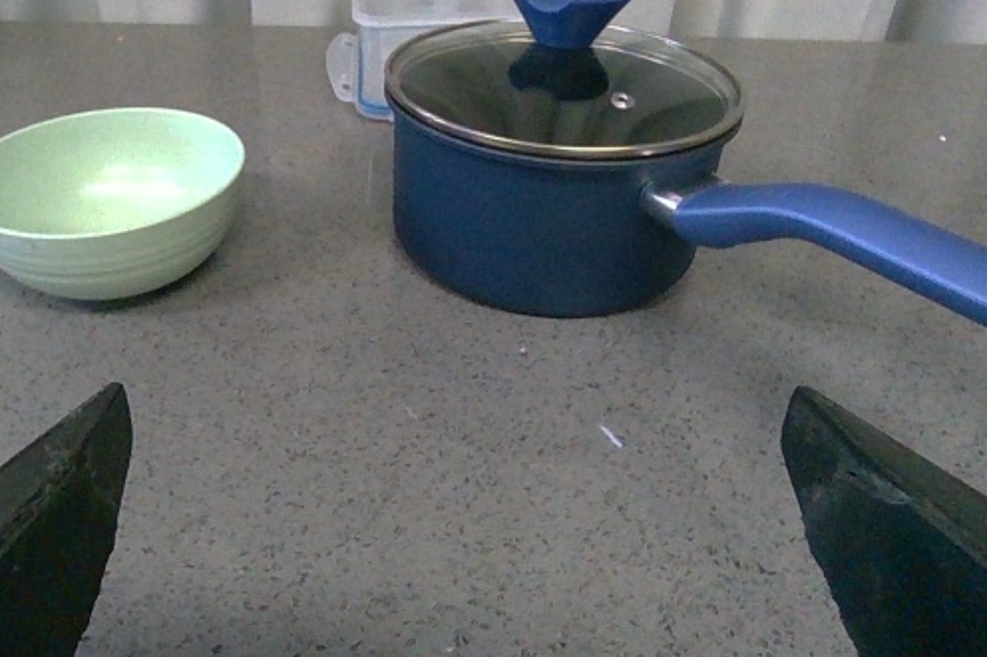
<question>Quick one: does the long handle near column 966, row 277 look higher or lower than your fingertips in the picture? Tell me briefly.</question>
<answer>The long handle near column 966, row 277 is higher in the picture.</answer>
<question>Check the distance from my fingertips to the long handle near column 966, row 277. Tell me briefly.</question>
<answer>Roughly 215 mm.</answer>
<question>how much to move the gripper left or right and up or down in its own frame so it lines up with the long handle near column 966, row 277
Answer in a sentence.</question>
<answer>It's 167 mm right and 60 mm down in the gripper's frame.</answer>
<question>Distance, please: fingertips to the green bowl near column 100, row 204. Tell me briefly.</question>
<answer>370 mm in a straight line.</answer>
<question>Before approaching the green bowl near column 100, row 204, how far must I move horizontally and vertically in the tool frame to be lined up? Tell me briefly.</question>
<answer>You'd move 160 mm left and 136 mm down.</answer>
